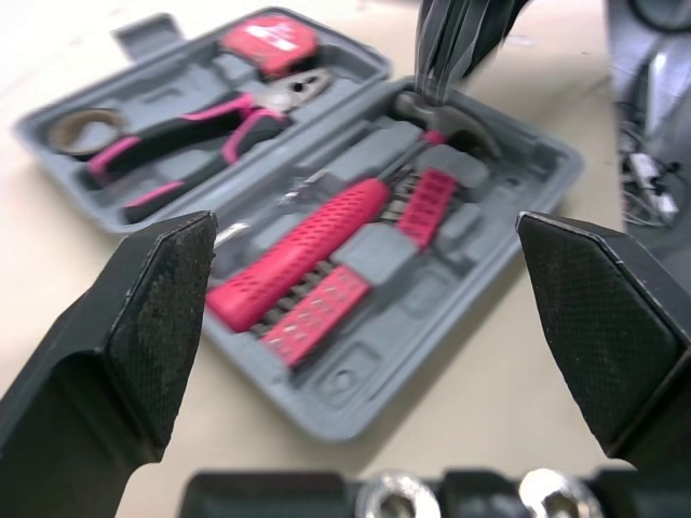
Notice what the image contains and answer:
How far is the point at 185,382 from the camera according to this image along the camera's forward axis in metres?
0.076

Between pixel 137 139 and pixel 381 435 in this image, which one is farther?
pixel 137 139

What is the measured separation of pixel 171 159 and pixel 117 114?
4.9cm

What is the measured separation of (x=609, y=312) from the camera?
0.067 m

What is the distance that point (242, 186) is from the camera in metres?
0.229

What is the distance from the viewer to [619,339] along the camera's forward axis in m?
0.065

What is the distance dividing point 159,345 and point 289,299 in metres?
0.127

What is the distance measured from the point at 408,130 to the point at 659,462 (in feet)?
0.751

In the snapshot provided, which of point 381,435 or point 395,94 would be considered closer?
point 381,435

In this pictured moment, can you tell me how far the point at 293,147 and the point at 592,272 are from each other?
201 millimetres

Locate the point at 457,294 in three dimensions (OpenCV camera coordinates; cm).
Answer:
(5.1, 1.6, 19.4)

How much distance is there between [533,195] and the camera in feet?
0.780

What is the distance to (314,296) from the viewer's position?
18.5 cm

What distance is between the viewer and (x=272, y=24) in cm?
29.1

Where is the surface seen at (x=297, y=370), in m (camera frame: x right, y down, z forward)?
(-0.020, 0.046, 0.174)

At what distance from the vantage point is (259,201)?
23.1cm

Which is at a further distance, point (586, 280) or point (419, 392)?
point (419, 392)
